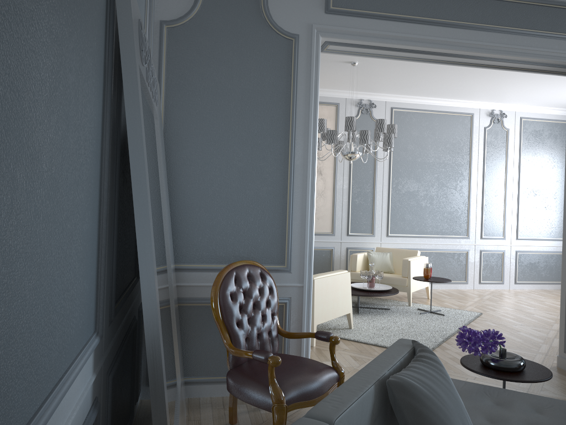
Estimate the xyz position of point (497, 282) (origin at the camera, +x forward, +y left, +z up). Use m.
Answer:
(7.27, -3.18, -1.16)

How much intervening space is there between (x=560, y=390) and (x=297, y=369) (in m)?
1.94

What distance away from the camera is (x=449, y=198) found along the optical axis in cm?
713

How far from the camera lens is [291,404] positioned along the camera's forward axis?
2.24 metres

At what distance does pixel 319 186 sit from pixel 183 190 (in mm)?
4067

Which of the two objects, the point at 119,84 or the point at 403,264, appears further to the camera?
the point at 403,264

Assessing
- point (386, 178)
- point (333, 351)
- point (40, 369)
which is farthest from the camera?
point (386, 178)

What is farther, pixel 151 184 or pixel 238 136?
pixel 238 136

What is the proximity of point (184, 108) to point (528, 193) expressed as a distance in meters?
6.23

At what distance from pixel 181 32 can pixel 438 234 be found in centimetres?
532

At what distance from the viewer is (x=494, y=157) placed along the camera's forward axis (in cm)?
727

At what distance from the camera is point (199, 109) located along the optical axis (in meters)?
2.87

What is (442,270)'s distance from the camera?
280 inches

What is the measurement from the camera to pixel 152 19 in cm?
269

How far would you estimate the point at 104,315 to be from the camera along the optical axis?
150 cm

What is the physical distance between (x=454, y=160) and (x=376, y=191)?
1291 millimetres

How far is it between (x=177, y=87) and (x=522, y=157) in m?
6.16

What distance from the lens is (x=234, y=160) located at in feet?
9.54

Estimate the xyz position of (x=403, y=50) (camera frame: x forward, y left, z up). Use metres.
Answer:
(3.20, -0.79, 1.00)

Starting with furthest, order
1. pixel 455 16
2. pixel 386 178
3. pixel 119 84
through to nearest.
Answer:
pixel 386 178 > pixel 455 16 > pixel 119 84

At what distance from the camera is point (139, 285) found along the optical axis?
2.57 meters

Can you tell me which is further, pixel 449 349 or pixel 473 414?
pixel 449 349

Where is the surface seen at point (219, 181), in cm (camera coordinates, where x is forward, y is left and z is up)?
(289, 37, 13)
